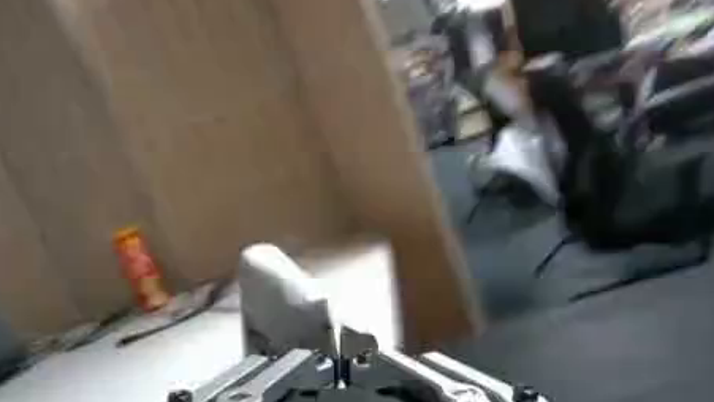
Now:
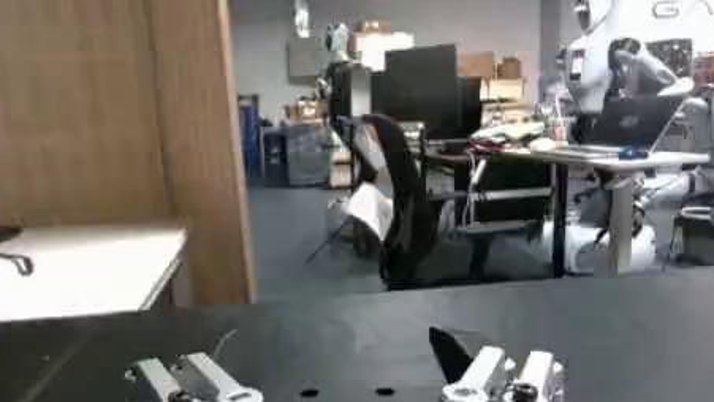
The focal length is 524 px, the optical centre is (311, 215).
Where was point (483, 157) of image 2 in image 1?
[651, 69]
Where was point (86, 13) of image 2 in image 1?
[231, 64]
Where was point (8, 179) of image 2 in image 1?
[206, 233]
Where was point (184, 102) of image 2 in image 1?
[345, 119]
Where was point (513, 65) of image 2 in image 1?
out of view
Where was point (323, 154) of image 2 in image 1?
[446, 110]
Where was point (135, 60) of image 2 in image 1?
[284, 92]
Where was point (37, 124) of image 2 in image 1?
[216, 177]
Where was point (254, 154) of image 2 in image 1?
hidden
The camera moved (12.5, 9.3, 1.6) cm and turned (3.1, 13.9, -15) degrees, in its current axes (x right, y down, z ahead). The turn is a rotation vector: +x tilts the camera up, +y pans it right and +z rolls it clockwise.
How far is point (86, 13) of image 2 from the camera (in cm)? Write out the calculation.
In image 1: (231, 64)
Lens distortion: small
With the camera's turn undone = (231, 64) rotated by (-3.1, -13.9, 15) degrees = (139, 53)
Parallax in x = 139 - 86 = 53 px
Pixels from centre = 139 - 311 = -172 px
Depth = (focal length × move right - pixels from centre × move ahead) / parallax = (524 × 12.5 - (-172) × 1.6) / 53 = (6550 - (-275.2)) / 53 = 6825.2 / 53 = 128.8 cm
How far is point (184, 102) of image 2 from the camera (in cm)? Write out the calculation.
In image 1: (345, 119)
Lens distortion: small
With the camera's turn undone = (345, 119) rotated by (-3.1, -13.9, 15) degrees = (239, 143)
Parallax in x = 239 - 184 = 55 px
Pixels from centre = 239 - 311 = -72 px
Depth = (focal length × move right - pixels from centre × move ahead) / parallax = (524 × 12.5 - (-72) × 1.6) / 55 = (6550 - (-115.2)) / 55 = 6665.2 / 55 = 121.2 cm
